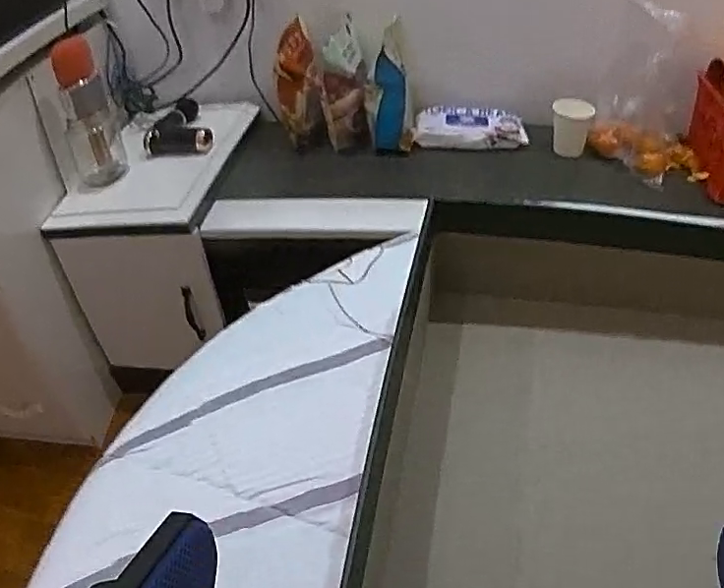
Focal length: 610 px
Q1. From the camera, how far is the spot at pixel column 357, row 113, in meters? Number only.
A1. 1.023

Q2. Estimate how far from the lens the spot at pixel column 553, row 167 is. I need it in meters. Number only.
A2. 0.984

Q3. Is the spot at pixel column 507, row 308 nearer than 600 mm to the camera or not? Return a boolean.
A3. true

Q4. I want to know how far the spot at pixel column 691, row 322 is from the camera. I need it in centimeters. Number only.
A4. 26.7

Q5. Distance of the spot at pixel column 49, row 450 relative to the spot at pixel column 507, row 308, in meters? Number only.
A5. 1.181

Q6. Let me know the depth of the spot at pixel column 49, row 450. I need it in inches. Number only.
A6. 45.1

